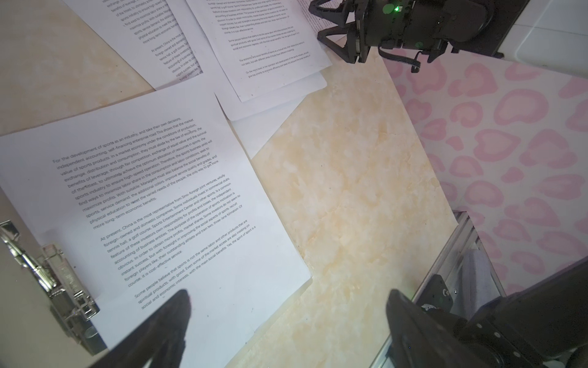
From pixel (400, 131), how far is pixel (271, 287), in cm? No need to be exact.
Just about 42 cm.

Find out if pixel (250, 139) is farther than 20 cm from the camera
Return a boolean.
true

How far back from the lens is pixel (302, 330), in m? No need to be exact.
0.29 m, roughly.

